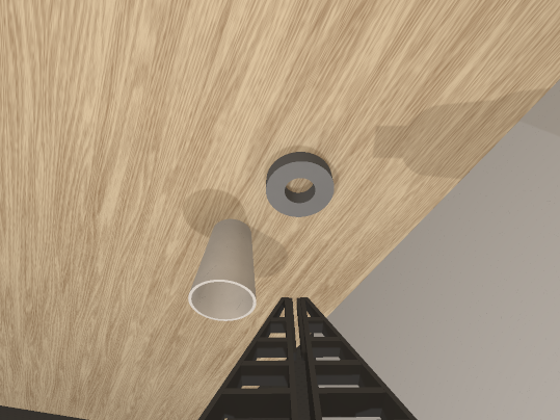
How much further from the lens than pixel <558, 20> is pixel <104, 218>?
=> Around 4.9 inches deeper.
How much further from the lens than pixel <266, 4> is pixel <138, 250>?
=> Around 6.6 inches deeper.
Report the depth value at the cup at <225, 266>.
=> Looks like 13.3 inches.
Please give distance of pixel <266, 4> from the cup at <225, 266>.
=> My estimate is 9.0 inches.
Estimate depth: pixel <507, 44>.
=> Depth: 11.5 inches.
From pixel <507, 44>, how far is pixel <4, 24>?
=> Approximately 16.2 inches.
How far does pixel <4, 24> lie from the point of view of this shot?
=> Looks like 10.9 inches.
